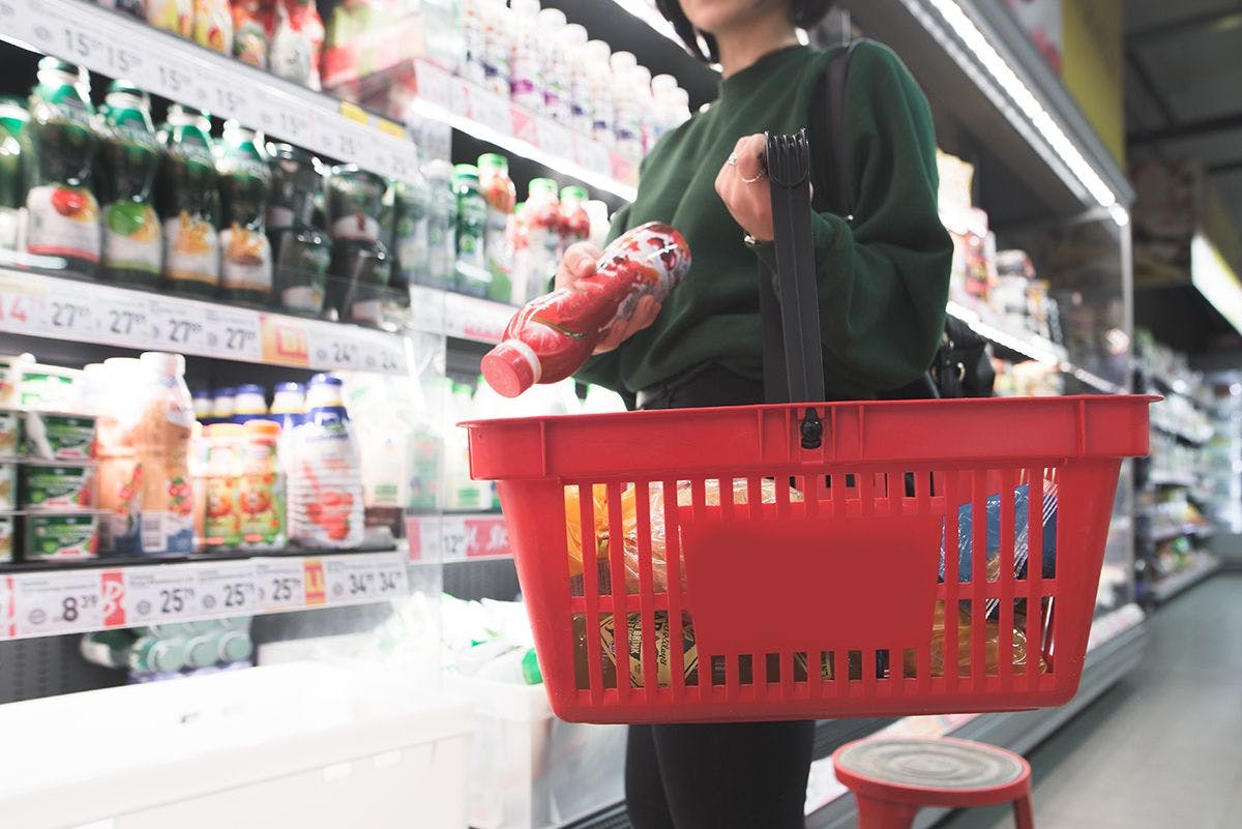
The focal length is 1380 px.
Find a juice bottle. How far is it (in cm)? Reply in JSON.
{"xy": [585, 309], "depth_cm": 95.6}
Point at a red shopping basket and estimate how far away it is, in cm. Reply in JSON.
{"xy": [808, 540], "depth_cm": 84.7}
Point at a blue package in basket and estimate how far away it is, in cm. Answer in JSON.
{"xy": [1017, 535], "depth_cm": 87.0}
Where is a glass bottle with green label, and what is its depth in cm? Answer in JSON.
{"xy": [62, 169], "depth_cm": 144.6}
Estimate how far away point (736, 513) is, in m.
0.853
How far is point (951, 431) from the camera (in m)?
0.832
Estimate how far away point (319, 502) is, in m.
1.651
